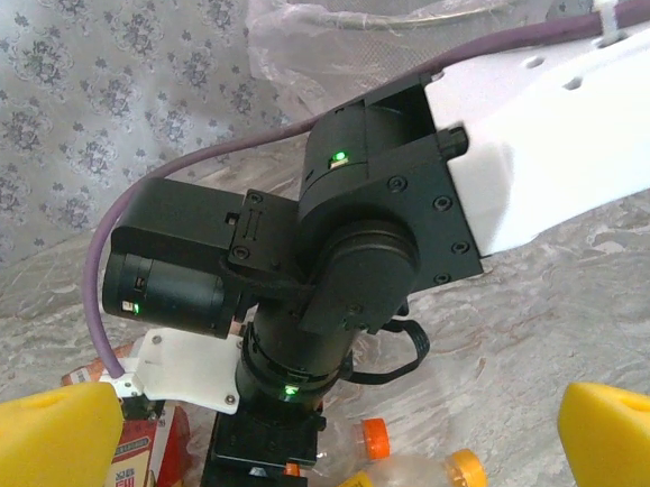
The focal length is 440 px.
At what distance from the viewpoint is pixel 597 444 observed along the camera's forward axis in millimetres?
79

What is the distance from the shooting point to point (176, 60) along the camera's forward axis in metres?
0.600

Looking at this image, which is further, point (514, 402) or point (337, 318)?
point (514, 402)

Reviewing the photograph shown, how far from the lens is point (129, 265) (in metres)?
0.189

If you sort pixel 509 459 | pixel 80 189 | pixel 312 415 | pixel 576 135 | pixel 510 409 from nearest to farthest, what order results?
pixel 576 135, pixel 312 415, pixel 509 459, pixel 510 409, pixel 80 189

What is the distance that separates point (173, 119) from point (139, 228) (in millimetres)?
513

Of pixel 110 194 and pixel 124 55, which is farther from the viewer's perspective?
pixel 110 194

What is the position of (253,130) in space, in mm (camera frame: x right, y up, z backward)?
(-118, 186, -726)

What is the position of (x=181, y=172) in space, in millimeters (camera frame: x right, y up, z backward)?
(-223, 111, -687)

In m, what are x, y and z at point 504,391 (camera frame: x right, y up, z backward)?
(0.165, -0.135, -0.399)

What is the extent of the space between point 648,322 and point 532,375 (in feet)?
0.459

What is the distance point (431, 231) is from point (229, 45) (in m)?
0.580

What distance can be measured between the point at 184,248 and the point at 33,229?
539mm

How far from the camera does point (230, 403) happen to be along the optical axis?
0.257m

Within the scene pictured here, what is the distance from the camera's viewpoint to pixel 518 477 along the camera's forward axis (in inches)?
13.61

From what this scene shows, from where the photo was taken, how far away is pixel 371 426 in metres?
0.350

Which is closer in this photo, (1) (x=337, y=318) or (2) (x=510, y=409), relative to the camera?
(1) (x=337, y=318)

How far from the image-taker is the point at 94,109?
0.571 metres

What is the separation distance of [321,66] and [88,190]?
0.418 m

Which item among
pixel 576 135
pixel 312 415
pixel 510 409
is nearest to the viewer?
pixel 576 135

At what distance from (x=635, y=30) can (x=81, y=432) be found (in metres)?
0.178

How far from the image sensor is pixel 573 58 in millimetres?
135

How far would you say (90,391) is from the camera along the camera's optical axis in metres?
0.086
